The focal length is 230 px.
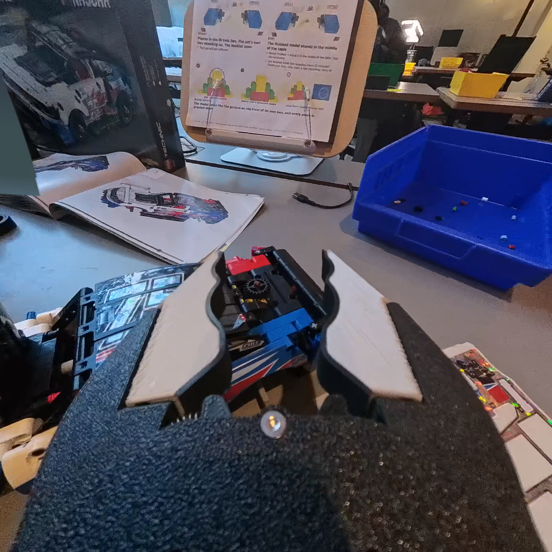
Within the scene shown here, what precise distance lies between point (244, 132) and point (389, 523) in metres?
0.517

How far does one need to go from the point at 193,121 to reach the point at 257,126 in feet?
0.430

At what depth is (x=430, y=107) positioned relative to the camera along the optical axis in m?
2.520

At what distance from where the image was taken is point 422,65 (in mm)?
3500

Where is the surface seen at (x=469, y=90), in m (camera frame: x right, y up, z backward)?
(1.097, 1.054, -1.316)

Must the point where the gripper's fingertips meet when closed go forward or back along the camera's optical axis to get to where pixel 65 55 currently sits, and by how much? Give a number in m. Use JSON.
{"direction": "forward", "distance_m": 0.233}

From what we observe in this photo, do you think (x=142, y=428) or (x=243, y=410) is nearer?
(x=142, y=428)

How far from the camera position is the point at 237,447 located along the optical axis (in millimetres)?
48

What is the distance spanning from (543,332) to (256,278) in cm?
28.5

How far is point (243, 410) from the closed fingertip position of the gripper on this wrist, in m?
0.117

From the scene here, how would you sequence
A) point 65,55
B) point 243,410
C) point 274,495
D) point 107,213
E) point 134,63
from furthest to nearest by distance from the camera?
point 65,55, point 134,63, point 107,213, point 243,410, point 274,495

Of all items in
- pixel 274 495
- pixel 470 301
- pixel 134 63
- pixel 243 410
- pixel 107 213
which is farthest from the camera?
pixel 134 63

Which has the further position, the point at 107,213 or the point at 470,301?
the point at 107,213

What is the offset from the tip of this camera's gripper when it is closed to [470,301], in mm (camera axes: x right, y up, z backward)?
(213, -42, -101)

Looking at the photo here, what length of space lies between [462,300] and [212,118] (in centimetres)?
50.3

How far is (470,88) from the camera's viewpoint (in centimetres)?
130.6

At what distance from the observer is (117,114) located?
0.422 m

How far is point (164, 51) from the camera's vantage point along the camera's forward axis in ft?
10.540

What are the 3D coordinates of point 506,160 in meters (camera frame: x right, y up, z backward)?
(0.389, 0.195, -0.391)

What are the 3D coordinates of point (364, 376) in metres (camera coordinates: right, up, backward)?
(0.025, -0.029, -0.066)

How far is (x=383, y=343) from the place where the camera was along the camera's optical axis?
76 mm

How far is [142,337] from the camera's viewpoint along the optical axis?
0.078 m

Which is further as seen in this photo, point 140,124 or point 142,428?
point 140,124

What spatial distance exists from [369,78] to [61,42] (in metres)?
1.558

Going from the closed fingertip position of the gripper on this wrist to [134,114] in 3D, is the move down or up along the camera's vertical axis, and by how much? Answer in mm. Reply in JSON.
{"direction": "up", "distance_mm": 271}

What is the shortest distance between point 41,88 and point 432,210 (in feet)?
2.494

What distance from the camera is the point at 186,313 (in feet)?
0.285
